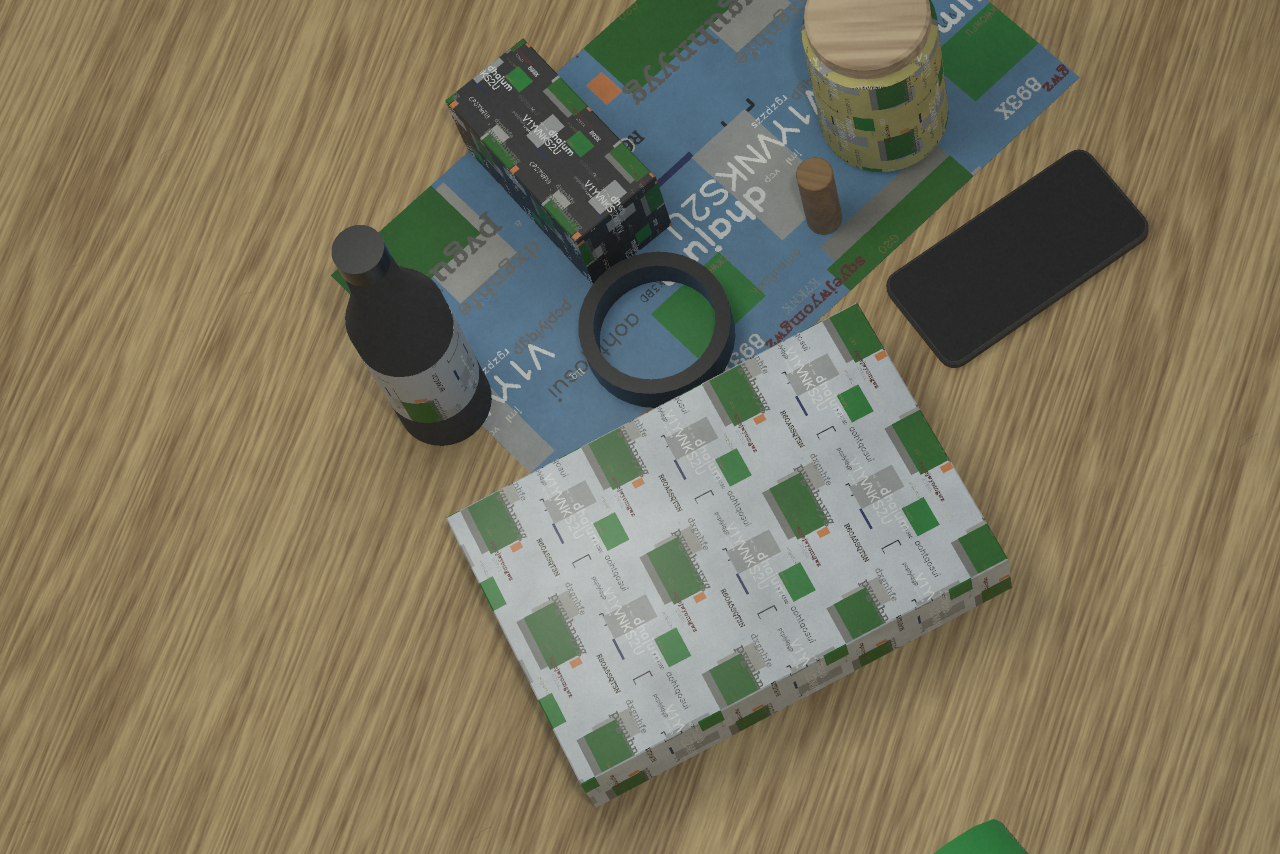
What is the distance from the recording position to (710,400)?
71.28 inches

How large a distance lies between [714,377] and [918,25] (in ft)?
0.790

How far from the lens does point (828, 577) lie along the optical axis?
1.760m

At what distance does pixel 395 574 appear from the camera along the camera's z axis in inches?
73.22

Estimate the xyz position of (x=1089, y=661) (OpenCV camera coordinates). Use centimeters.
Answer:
(26.3, 13.7, 177.4)

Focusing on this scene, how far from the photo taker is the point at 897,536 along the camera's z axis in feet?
5.782

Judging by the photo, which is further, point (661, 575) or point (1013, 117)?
point (1013, 117)

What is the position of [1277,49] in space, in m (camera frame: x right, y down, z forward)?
(0.399, -0.236, 1.897)

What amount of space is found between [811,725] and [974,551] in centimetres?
14.3

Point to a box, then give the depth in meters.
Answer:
(729, 554), 1.774 meters

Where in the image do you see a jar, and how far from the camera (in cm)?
[876,79], 179.3 cm

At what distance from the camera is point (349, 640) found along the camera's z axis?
184.9cm

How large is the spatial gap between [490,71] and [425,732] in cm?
41.4

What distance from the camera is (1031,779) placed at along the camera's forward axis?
175.4 cm

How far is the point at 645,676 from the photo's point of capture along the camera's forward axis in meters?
1.755

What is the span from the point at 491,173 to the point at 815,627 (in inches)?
15.36

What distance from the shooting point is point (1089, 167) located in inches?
73.95

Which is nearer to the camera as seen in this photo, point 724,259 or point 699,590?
point 699,590
